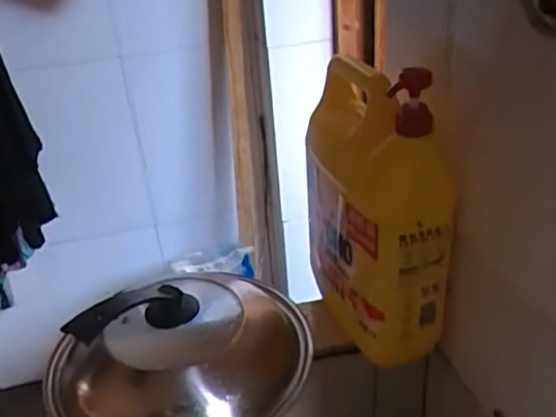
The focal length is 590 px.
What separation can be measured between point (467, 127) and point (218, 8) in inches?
32.17

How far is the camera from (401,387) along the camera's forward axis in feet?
2.692

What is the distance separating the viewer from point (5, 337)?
5.037 ft

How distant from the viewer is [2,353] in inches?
60.94

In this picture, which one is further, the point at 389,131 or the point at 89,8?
the point at 89,8

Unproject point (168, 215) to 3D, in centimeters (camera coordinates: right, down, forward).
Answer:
(-27.9, 1.7, 152.0)

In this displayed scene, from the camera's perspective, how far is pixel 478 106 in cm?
53.8

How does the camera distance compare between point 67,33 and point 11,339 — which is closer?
point 67,33

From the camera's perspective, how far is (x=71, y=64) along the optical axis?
127.0 cm

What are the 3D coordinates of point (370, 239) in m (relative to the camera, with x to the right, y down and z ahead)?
(0.093, 0.031, 0.597)

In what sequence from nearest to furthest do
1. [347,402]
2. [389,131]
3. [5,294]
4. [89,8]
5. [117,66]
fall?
1. [389,131]
2. [347,402]
3. [89,8]
4. [117,66]
5. [5,294]

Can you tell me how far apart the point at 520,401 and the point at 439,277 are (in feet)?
0.462

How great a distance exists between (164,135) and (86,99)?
21.7cm

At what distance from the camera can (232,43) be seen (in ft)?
4.313

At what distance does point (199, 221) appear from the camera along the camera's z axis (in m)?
1.514

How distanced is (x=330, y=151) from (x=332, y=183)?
0.035 meters

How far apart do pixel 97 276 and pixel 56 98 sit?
46.3cm

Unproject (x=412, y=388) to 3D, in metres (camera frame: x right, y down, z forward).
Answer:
(0.185, 0.247, 0.813)

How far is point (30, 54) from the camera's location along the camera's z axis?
1.245 meters

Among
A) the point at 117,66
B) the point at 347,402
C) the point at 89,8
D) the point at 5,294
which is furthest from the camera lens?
the point at 5,294

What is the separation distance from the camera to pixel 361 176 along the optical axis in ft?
2.087

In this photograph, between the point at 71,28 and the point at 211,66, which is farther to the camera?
the point at 211,66

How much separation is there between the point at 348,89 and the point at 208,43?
29.61 inches
